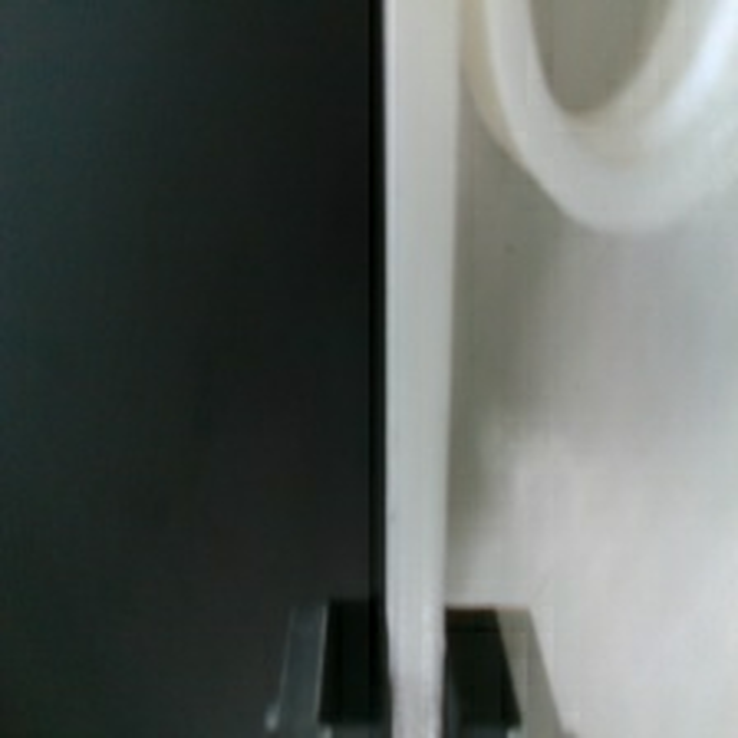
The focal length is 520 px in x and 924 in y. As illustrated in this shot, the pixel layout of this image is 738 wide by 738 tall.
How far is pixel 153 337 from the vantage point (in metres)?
0.109

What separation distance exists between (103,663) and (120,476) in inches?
1.18

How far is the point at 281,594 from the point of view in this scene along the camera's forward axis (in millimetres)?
119

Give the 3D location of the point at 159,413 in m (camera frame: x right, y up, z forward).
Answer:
(-0.046, -0.006, 0.112)

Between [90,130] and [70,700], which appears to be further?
[70,700]

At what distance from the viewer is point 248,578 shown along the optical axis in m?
0.118

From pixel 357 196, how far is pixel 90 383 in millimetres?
63

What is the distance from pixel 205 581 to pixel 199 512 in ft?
0.033

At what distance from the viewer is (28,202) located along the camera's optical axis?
0.106 meters

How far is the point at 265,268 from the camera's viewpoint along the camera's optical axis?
0.104m

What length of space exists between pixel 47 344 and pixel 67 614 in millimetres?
38

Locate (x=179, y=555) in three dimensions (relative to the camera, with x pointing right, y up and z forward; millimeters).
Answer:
(-44, -25, 119)

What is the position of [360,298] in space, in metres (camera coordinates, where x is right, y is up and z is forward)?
(-0.003, 0.007, 0.104)

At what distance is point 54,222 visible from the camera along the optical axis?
0.106 m

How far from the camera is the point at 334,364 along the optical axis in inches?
4.22

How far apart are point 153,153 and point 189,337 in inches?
0.85

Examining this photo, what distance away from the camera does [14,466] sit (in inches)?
4.62

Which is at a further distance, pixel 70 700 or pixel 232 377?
pixel 70 700

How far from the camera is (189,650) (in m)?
0.124

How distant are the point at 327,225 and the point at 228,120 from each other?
2.2cm
